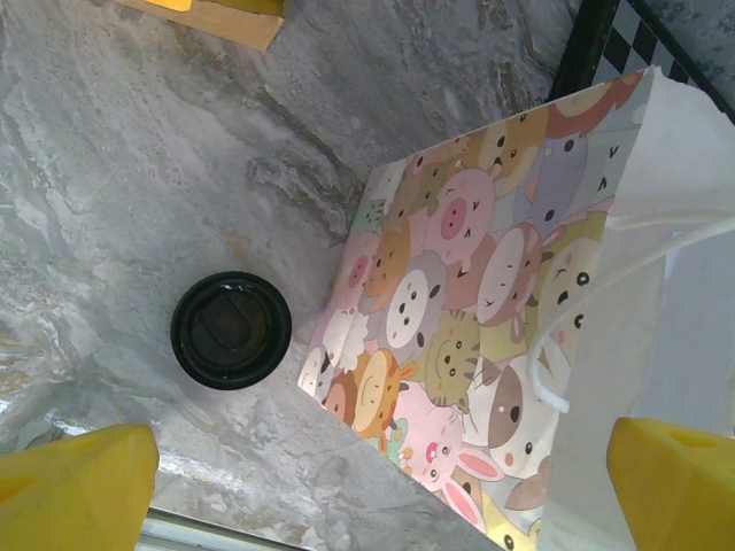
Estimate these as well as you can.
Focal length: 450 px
Teleop here, how wide is the black lid at (231, 321) so I can set the jaws? Round it. Tell me briefly.
In reality, the black lid at (231, 321) is 9 centimeters wide.
From this vantage point, how far off is the black lid at (231, 321)? Round it. Answer in a sentence.
Along the camera's viewing axis, the black lid at (231, 321) is 36 centimeters out.
Estimate the distance that separates the black lid at (231, 321) and the bag at (450, 343). Round it. Answer in a sentence.
The vector from the black lid at (231, 321) to the bag at (450, 343) has a length of 19 centimeters.
